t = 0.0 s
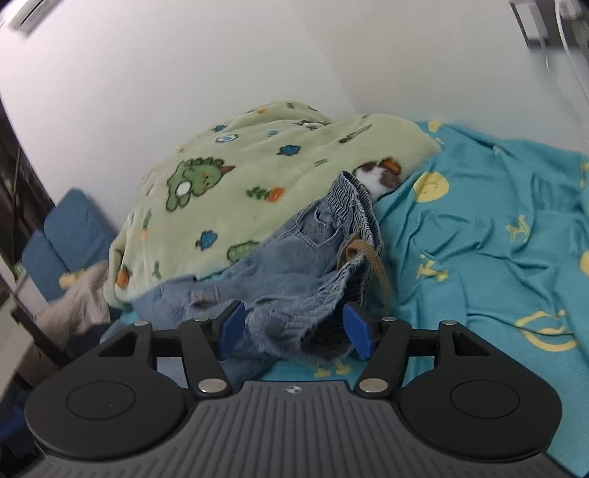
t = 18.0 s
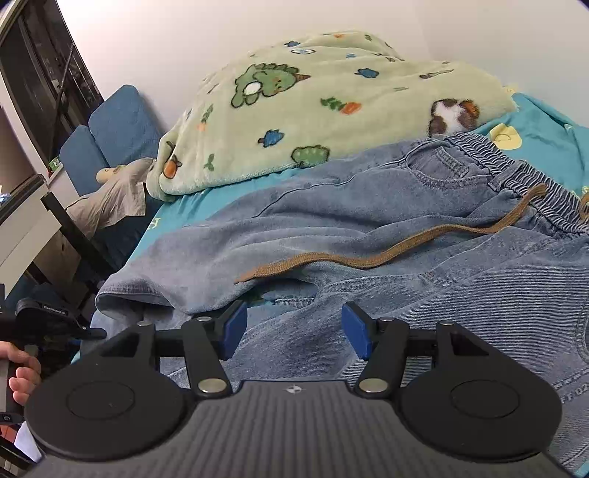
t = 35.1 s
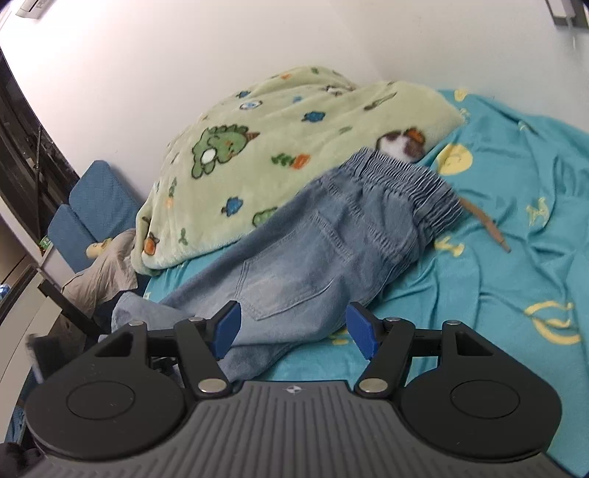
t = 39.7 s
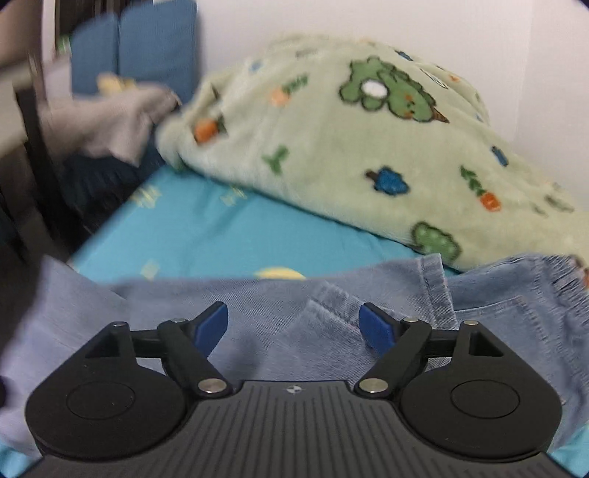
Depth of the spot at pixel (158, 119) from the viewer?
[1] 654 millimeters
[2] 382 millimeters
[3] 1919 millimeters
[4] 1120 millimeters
[1] 654 millimeters
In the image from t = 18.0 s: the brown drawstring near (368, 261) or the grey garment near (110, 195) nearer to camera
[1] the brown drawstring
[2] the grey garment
[1] the brown drawstring
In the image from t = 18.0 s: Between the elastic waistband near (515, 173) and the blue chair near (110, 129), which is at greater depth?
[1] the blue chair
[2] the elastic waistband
[1] the blue chair
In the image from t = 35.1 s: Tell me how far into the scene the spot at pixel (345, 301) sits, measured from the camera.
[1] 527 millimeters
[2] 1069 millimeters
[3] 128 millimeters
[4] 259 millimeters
[4] 259 millimeters
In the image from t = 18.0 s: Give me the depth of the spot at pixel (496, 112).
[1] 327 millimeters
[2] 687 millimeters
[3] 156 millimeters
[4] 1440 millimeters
[1] 327 millimeters
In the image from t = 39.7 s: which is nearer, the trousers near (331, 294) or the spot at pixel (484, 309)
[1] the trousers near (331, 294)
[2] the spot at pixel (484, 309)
[1] the trousers near (331, 294)
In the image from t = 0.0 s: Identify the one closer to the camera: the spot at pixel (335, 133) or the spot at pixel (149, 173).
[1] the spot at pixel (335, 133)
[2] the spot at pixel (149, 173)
[1] the spot at pixel (335, 133)
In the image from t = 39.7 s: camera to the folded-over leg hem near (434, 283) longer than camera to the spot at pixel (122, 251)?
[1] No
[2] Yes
[1] No
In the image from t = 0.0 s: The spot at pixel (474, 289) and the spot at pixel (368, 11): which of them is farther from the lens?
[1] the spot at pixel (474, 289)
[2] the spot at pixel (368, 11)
[2] the spot at pixel (368, 11)
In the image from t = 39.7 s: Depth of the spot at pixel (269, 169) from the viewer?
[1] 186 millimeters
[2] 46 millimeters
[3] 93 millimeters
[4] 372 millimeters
[4] 372 millimeters
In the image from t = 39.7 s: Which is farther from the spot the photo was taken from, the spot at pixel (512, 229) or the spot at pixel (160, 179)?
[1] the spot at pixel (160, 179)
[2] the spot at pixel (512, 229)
[1] the spot at pixel (160, 179)
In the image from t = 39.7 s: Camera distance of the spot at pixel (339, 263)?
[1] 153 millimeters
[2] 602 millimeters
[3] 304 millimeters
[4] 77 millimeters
[3] 304 millimeters
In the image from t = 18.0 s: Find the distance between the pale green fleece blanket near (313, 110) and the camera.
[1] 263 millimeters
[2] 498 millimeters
[2] 498 millimeters
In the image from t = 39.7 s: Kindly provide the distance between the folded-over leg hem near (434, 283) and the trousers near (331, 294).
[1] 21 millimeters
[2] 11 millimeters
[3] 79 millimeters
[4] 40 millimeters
[3] 79 millimeters
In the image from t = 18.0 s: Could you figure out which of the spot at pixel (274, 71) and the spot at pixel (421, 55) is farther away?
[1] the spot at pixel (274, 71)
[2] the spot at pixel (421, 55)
[2] the spot at pixel (421, 55)
